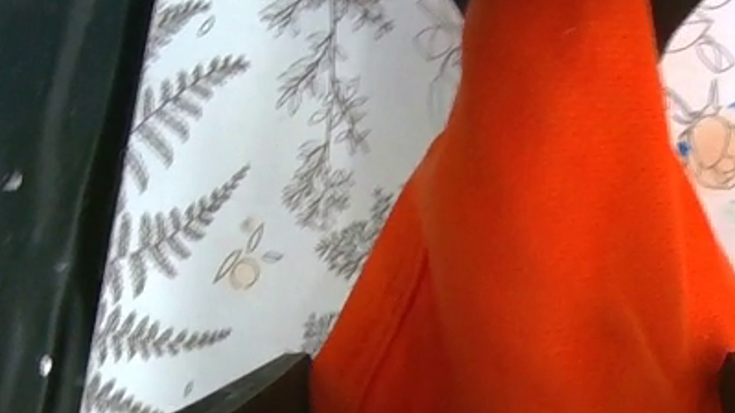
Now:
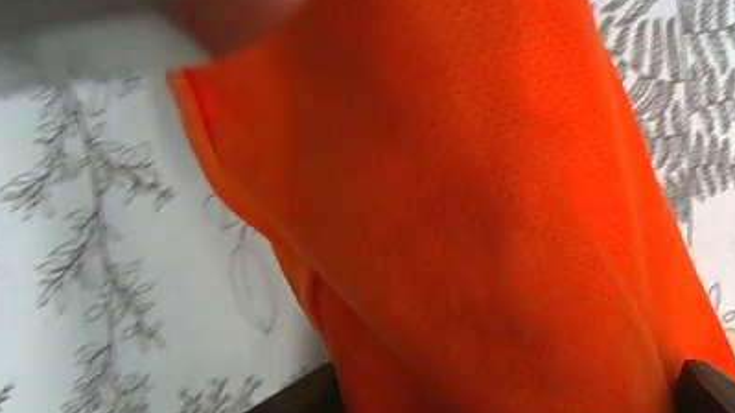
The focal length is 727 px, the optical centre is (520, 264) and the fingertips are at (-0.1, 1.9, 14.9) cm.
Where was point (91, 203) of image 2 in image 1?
[327, 28]
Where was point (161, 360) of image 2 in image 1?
[364, 162]
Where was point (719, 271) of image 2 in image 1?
out of view
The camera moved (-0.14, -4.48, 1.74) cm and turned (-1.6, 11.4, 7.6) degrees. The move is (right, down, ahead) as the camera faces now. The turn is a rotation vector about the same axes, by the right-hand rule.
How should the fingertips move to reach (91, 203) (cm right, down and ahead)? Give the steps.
In image 1: (327, 28)
Lens distortion: small
Corrected for the turn = (327, 28) rotated by (1.6, -11.4, -7.6) degrees = (124, 25)
Shift in y = 25 - 203 = -178 px
Pixels from centre = 25 - 264 = -239 px
Depth = (focal length · move down - pixels from centre · move ahead) / shift = (727 · (-4.48) - (-239) · 1.74) / (-178) = (-3256.96 - (-415.86)) / (-178) = -2841.1 / (-178) = 16.0 cm
Right of the camera ≈ -9.6 cm
Down from the camera ≈ -1.4 cm
Offset = (right, down, depth) - fingertips = (-9.6, -1.4, 16.0) - (-0.1, 1.9, 14.9) = (-9.5, -3.3, 1.1) cm
Would the fingertips close on that exact spot? no
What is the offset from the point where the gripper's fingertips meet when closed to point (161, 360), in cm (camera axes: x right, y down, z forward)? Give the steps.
In image 1: (364, 162)
Lens distortion: small
Corrected for the turn = (364, 162) rotated by (1.6, -11.4, -7.6) degrees = (188, 167)
Shift in y = 167 - 360 = -193 px
Pixels from centre = 167 - 264 = -97 px
Depth = (focal length · move down - pixels from centre · move ahead) / shift = (727 · (-4.48) - (-97) · 1.74) / (-193) = (-3256.96 - (-168.78)) / (-193) = -3088.18 / (-193) = 16.0 cm
Right of the camera = (x - centre x) · depth / focal length = (161 - 520) · 16.0 / 727 = -7.9 cm
Down from the camera = (y - centre y) · depth / focal length = (360 - 264) · 16.0 / 727 = 2.1 cm
Offset = (right, down, depth) - fingertips = (-7.9, 2.1, 16.0) - (-0.1, 1.9, 14.9) = (-7.8, 0.2, 1.1) cm
Would the fingertips close on that exact spot? no
